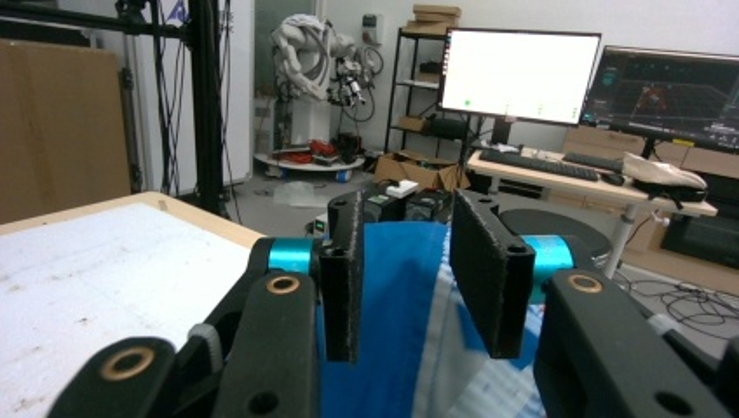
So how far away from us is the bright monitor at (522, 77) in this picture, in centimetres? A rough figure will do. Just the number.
162
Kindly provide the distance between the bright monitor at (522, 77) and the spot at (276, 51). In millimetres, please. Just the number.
1957
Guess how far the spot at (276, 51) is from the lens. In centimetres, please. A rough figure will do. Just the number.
287
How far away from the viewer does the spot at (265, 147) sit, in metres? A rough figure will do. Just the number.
3.23
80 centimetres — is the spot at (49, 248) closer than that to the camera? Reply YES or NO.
YES
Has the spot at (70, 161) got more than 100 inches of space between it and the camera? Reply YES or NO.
NO
